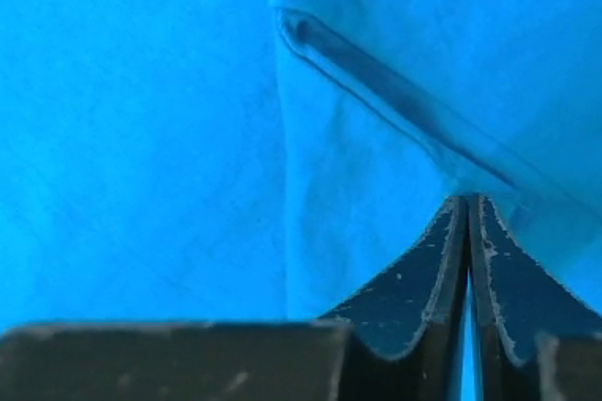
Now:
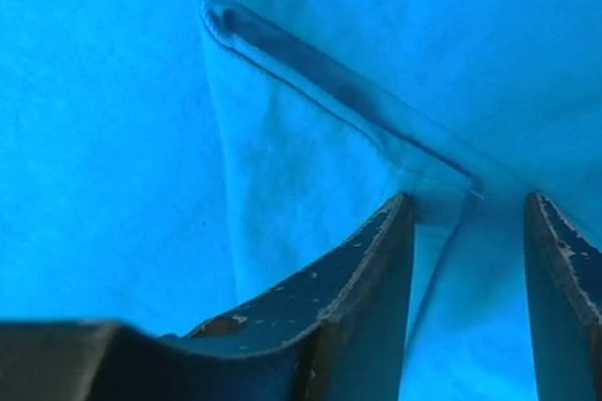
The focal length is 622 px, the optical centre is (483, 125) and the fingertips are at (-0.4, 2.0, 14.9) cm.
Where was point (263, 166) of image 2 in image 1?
[323, 168]
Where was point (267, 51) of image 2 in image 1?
[336, 61]
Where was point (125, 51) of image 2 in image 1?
[197, 54]
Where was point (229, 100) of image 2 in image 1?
[297, 105]
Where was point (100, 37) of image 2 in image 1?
[174, 40]
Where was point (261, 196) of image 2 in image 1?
[319, 197]
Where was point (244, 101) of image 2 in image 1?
[311, 107]
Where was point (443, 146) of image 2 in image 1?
[492, 157]
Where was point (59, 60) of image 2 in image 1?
[135, 61]
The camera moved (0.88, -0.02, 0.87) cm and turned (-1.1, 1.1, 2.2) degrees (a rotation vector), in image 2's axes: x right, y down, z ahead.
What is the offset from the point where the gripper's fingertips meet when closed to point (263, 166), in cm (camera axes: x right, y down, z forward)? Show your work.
In image 1: (323, 168)
Lens distortion: small
With the camera's turn undone = (323, 168) rotated by (1.1, -1.1, -2.2) degrees = (312, 163)
Shift in x = 312 - 263 = 49 px
Pixels from centre = 312 - 483 = -171 px
Depth = (focal length · move right - pixels from centre · move ahead) / shift = (622 · 0.88 - (-171) · 0.87) / 49 = (547.36 - (-148.77)) / 49 = 696.13 / 49 = 14.2 cm
Right of the camera = (x - centre x) · depth / focal length = (263 - 483) · 14.2 / 622 = -5.0 cm
Down from the camera = (y - centre y) · depth / focal length = (166 - 125) · 14.2 / 622 = 0.9 cm
From the fingertips = (right, down, depth) - fingertips = (-5.0, 0.9, 14.2) - (-0.4, 2.0, 14.9) = (-4.6, -1.1, -0.7) cm
If I closed now, would that point be between the fingertips? maybe
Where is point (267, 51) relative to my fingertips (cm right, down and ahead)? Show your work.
In image 1: (336, 61)
Lens distortion: small
With the camera's turn undone = (336, 61) rotated by (1.1, -1.1, -2.2) degrees = (320, 55)
Shift in x = 320 - 267 = 53 px
Pixels from centre = 320 - 483 = -163 px
Depth = (focal length · move right - pixels from centre · move ahead) / shift = (622 · 0.88 - (-163) · 0.87) / 53 = (547.36 - (-141.81)) / 53 = 689.17 / 53 = 13.0 cm
Right of the camera = (x - centre x) · depth / focal length = (267 - 483) · 13.0 / 622 = -4.5 cm
Down from the camera = (y - centre y) · depth / focal length = (51 - 125) · 13.0 / 622 = -1.5 cm
From the fingertips = (right, down, depth) - fingertips = (-4.5, -1.5, 13.0) - (-0.4, 2.0, 14.9) = (-4.1, -3.5, -1.9) cm
If I closed now, would that point be between the fingertips? no
